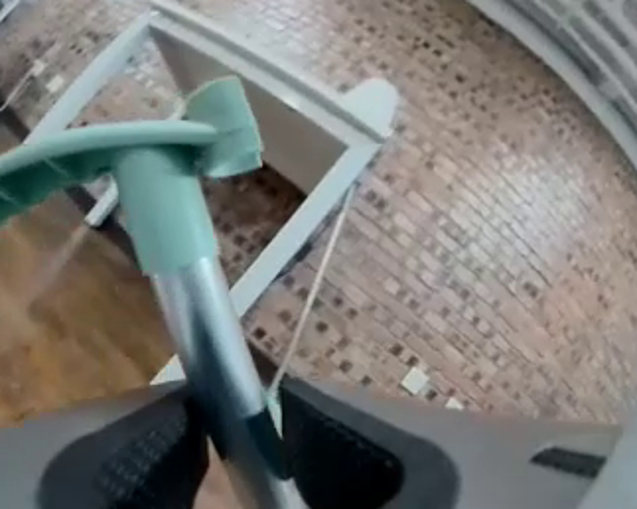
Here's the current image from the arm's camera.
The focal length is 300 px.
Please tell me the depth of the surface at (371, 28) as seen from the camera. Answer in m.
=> 1.32 metres
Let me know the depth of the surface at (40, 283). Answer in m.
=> 0.43 metres
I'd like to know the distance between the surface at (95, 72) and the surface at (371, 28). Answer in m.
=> 1.33 metres
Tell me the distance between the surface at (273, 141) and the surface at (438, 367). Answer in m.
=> 1.11 metres
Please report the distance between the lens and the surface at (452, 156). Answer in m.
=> 1.33 metres
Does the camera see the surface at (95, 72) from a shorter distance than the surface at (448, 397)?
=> yes
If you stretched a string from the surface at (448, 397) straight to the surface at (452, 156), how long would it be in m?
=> 1.04 metres
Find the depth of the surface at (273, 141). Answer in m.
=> 0.89 metres
